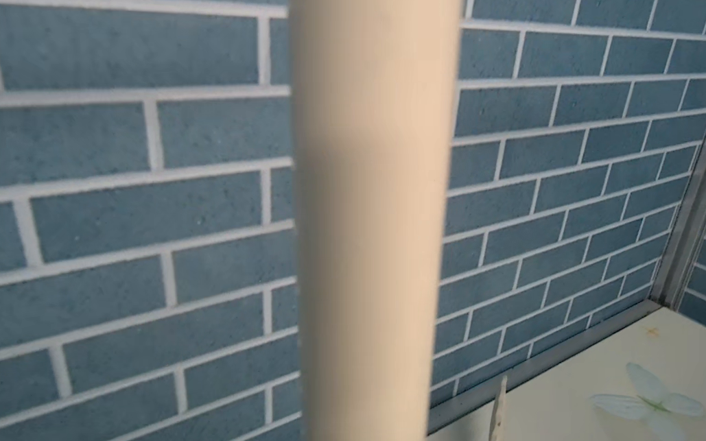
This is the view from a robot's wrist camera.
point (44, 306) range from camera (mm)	252
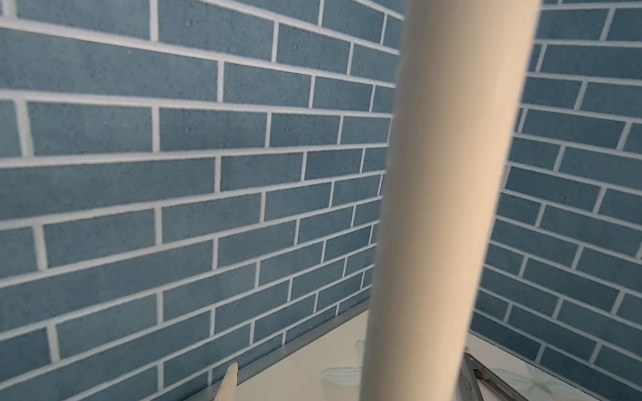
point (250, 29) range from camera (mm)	358
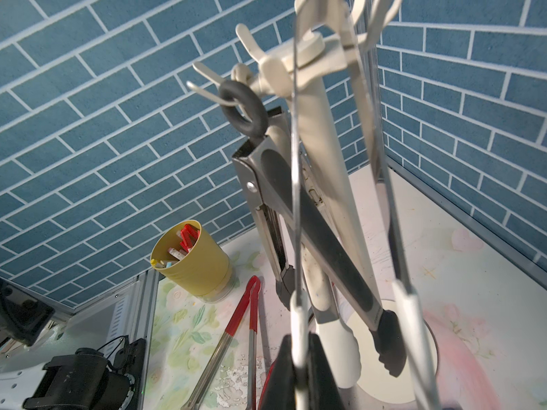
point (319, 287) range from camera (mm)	149
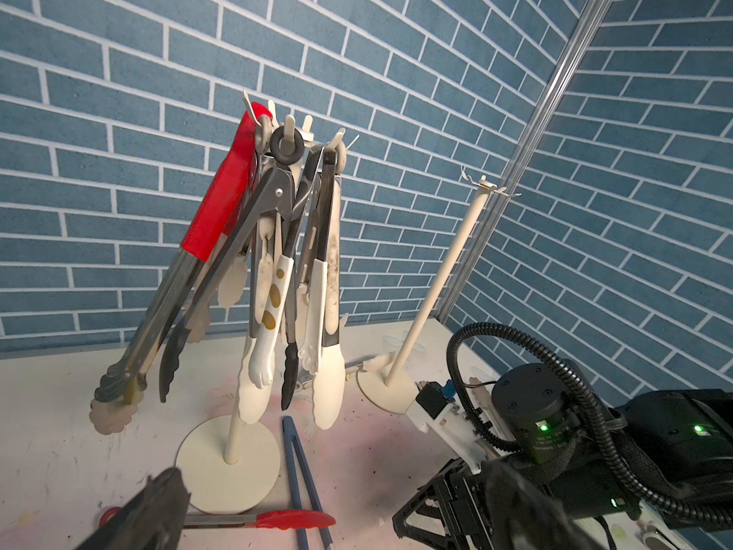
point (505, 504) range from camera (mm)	84
